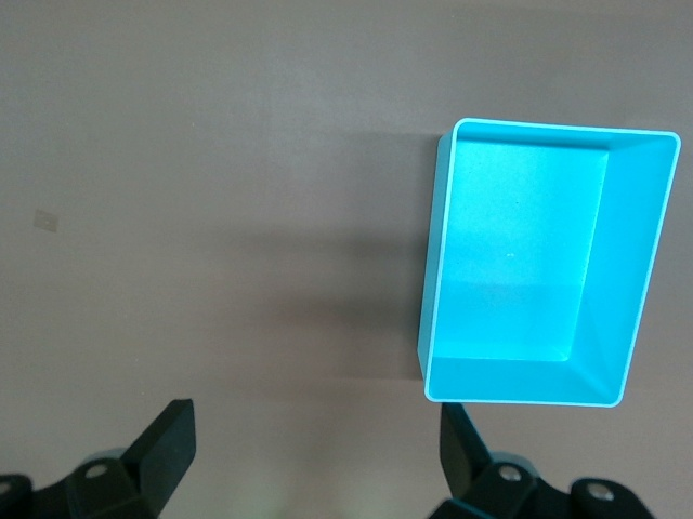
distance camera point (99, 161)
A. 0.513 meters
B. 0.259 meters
A.
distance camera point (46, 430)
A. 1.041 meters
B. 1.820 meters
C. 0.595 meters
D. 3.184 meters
C.
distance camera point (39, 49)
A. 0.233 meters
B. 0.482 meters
B.
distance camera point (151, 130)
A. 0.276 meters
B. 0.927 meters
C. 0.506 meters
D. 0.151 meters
C.
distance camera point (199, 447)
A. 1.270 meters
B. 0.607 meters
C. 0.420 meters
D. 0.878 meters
B.
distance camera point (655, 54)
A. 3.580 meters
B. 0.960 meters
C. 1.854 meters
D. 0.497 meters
D.
